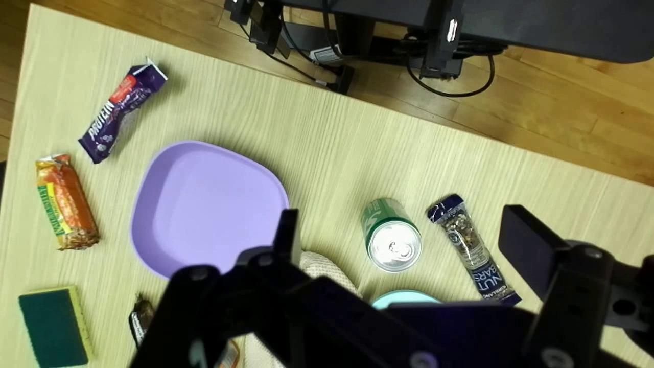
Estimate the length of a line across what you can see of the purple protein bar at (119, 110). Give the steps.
Physical size ≈ 14.0 cm
Edges: (87, 153), (155, 64)
Apparent size = √((155 - 87)² + (153 - 64)²) = 112 px
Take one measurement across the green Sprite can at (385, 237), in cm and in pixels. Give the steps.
Physical size ≈ 5.2 cm
Edges: (367, 250), (410, 221)
Apparent size = √((410 - 367)² + (250 - 221)²) = 52 px
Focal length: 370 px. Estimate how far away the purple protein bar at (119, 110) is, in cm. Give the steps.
Depth = focal length × physical size / apparent size = 370 × 14.0 / 112 = 46.2 cm
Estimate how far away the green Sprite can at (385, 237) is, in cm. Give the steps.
Depth = focal length × physical size / apparent size = 370 × 5.2 / 52 = 37.0 cm
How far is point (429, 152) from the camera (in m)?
0.457
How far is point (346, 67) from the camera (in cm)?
110.8
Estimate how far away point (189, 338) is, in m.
0.082
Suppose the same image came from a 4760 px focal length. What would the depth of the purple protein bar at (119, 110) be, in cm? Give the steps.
Depth = focal length × physical size / apparent size = 4760 × 14.0 / 112 = 595.0 cm
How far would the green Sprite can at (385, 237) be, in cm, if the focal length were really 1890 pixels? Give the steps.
Depth = focal length × physical size / apparent size = 1890 × 5.2 / 52 = 189.0 cm
